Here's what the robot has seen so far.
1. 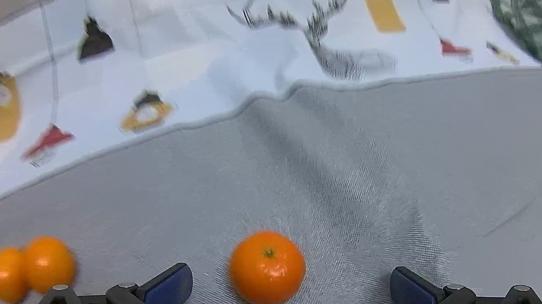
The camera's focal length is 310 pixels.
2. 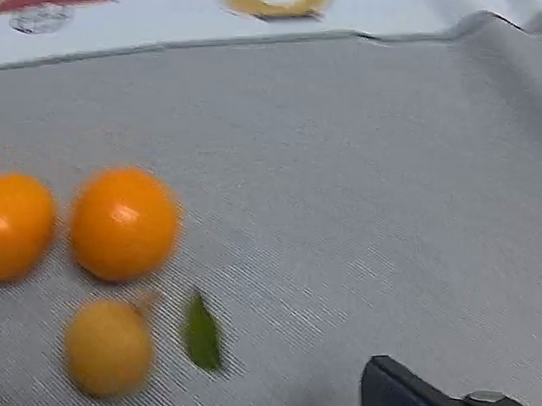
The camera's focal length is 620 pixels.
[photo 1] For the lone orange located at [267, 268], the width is 3.8 cm.
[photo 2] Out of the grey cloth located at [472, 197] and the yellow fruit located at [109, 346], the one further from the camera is the grey cloth.
